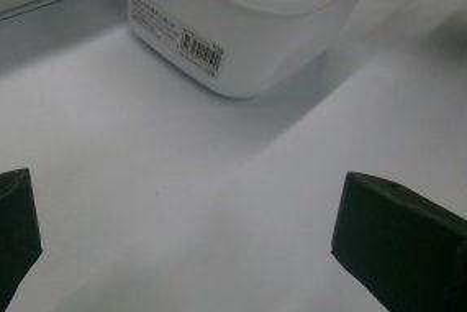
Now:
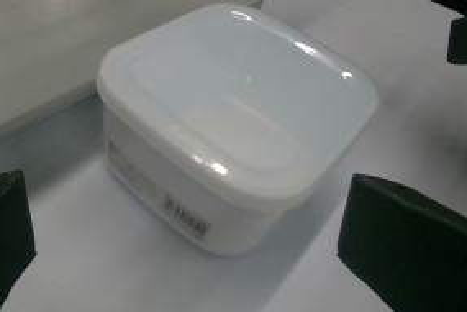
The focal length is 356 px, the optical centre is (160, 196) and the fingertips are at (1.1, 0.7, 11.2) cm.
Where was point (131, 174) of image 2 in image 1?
[152, 21]
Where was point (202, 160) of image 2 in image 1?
out of view
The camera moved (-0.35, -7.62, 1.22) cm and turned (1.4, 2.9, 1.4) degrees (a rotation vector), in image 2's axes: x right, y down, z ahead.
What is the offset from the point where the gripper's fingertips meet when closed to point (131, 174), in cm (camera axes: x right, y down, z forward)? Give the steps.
Same point in image 1: (152, 21)
Lens distortion: small
Without the rotation = (152, 21) rotated by (-1.4, -2.9, -1.4) degrees = (130, 32)
Parallax in y = 32 - 174 = -142 px
Pixels from centre = 32 - 196 = -164 px
Depth = (focal length * move down - pixels from centre * move ahead) / parallax = (356 * (-7.62) - (-164) * 1.22) / (-142) = (-2712.72 - (-200.08)) / (-142) = -2512.64 / (-142) = 17.7 cm
Right of the camera = (x - centre x) * depth / focal length = (131 - 160) * 17.7 / 356 = -1.4 cm
Down from the camera = (y - centre y) * depth / focal length = (174 - 196) * 17.7 / 356 = -1.1 cm
From the fingertips = (right, down, depth) - fingertips = (-1.4, -1.1, 17.7) - (1.1, 0.7, 11.2) = (-2.5, -1.8, 6.5) cm
Between the fingers? no
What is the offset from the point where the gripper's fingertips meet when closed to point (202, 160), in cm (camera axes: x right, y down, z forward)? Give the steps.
Same point in image 1: out of view, so can't triangulate
Depth by eye: about 13.8 cm
Right of the camera = (x - centre x) * depth / focal length = (202 - 160) * 13.8 / 356 = 1.6 cm
Down from the camera = (y - centre y) * depth / focal length = (160 - 196) * 13.8 / 356 = -1.4 cm
From the fingertips = (right, down, depth) - fingertips = (1.6, -1.4, 13.8) - (1.1, 0.7, 11.2) = (0.5, -2.1, 2.6) cm
Between the fingers? no
